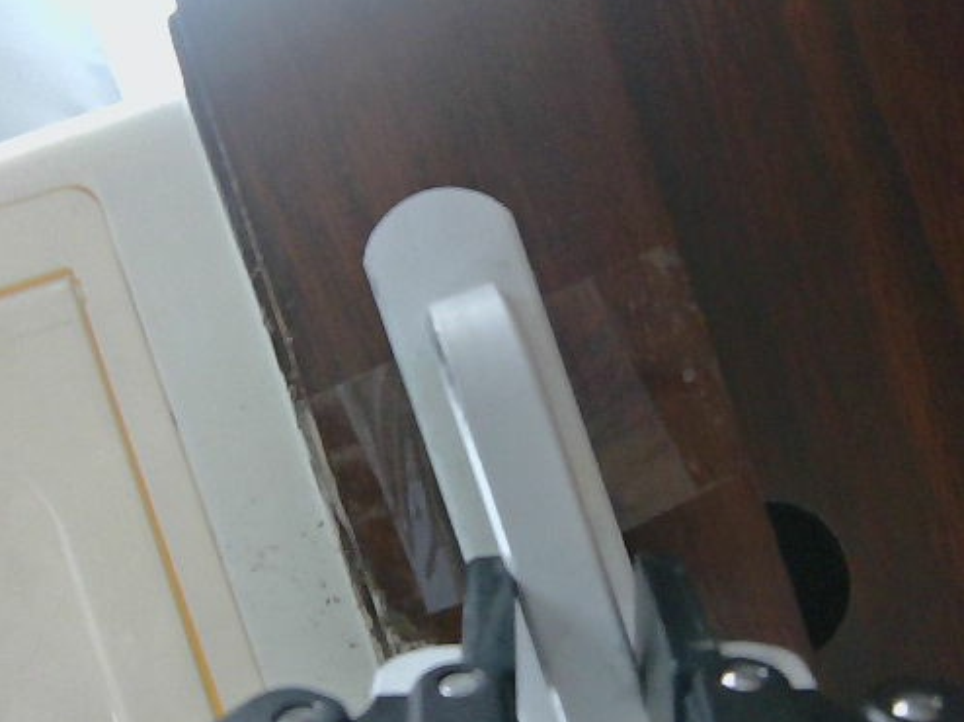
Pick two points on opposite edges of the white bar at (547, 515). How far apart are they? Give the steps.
Physical size ≈ 2.9 cm
Edges: (460, 545), (608, 495)
Size in pixels = √((608 − 460)² + (545 − 495)²) = 156 px
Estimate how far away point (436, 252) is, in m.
0.164
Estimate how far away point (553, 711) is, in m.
0.158
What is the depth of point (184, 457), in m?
0.214
